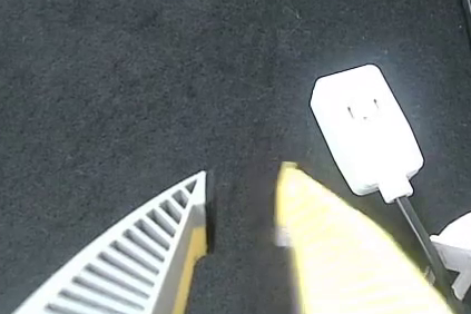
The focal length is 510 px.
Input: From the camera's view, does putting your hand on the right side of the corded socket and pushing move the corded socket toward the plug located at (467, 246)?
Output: No
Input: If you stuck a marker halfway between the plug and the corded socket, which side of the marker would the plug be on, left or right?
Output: Right
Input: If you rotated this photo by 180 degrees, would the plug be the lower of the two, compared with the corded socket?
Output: No
